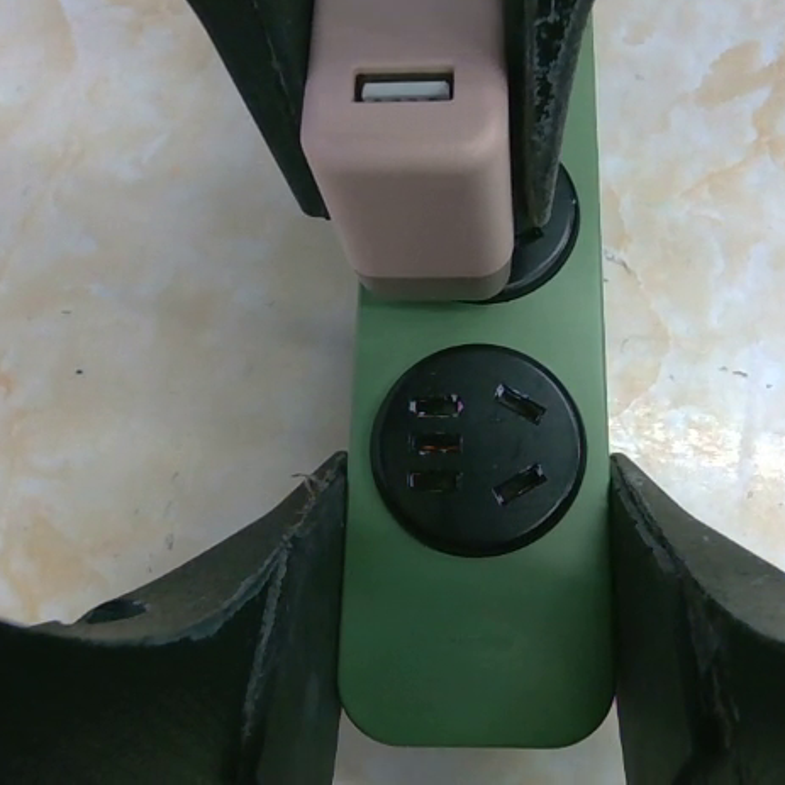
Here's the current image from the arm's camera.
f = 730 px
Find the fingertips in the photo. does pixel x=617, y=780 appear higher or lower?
In the photo, pixel x=617, y=780 appears lower than the fingertips.
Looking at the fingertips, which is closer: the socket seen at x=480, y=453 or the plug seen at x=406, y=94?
It's the socket that's closer.
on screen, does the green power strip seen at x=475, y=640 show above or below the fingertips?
In the 2D image, the green power strip seen at x=475, y=640 is below the fingertips.
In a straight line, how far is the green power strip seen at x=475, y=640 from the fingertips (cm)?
Approximately 3.9 centimeters.
